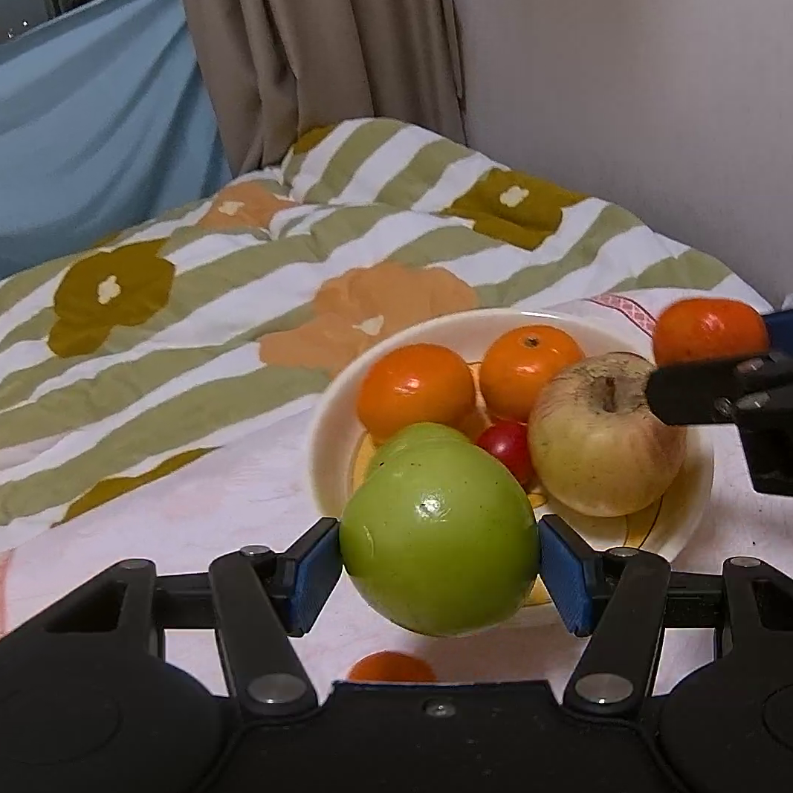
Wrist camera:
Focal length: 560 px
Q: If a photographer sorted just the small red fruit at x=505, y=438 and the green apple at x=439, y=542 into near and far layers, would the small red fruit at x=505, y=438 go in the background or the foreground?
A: the background
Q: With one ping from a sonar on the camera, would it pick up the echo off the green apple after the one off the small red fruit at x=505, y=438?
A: no
